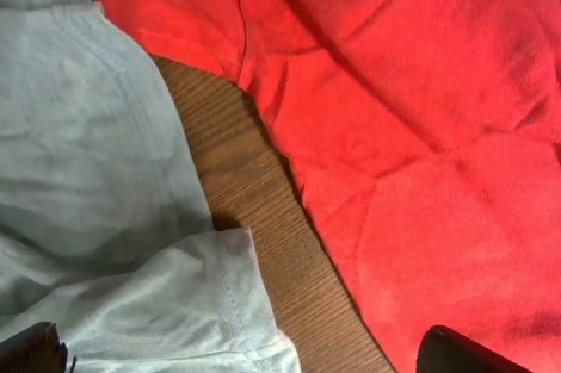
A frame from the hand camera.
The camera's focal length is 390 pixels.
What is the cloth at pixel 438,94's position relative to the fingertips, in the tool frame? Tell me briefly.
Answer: 3.5 in right, 1.7 in up and 4.2 in forward, gripper frame.
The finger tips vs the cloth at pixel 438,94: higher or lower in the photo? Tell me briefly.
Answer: The finger tips are lower in the photo.
